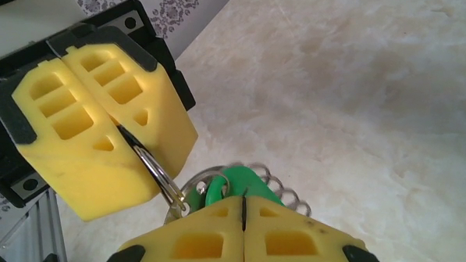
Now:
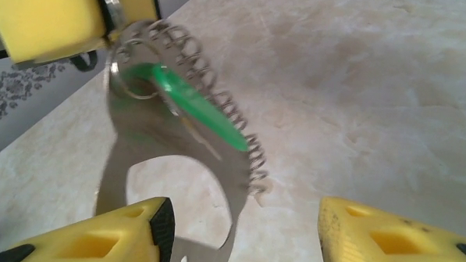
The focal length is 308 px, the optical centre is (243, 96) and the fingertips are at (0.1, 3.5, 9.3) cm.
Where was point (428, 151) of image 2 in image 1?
out of view
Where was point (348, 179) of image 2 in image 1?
[400, 221]
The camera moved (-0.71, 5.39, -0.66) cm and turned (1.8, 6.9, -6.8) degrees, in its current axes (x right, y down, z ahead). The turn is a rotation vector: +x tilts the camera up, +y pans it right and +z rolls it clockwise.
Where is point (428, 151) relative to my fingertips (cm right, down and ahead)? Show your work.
Match in image 1: out of view, so can't triangulate
Depth by eye ≈ 26.8 cm
Right of the camera = (x − centre x) × depth ÷ focal length = (428 − 243) × 26.8 ÷ 308 = 16.1 cm
Down from the camera = (y − centre y) × depth ÷ focal length = (151 − 96) × 26.8 ÷ 308 = 4.8 cm
Offset = (right, down, depth) − fingertips = (16.1, 4.8, 26.8) − (0.1, 3.5, 9.3) = (16.0, 1.3, 17.5) cm
Between the fingers? no
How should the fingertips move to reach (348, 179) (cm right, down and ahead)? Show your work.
Match in image 1: (400, 221)
Lens distortion: small
Without the rotation = (400, 221) rotated by (-1.8, -6.9, 6.8) degrees = (342, 241)
Shift in y = 241 − 179 = 62 px
Pixels from centre = 241 − 96 = 145 px
Depth = (focal length × move down − pixels from centre × move ahead) ÷ shift = (308 × 5.39 − 145 × (-0.66)) ÷ 62 = (1660.12 − (-95.7)) ÷ 62 = 1755.82 ÷ 62 = 28.3 cm
Right of the camera = (x − centre x) × depth ÷ focal length = (348 − 243) × 28.3 ÷ 308 = 9.6 cm
Down from the camera = (y − centre y) × depth ÷ focal length = (179 − 96) × 28.3 ÷ 308 = 7.6 cm
Offset = (right, down, depth) − fingertips = (9.6, 7.6, 28.3) − (0.1, 3.5, 9.3) = (9.5, 4.1, 19.0) cm
Between the fingers? no
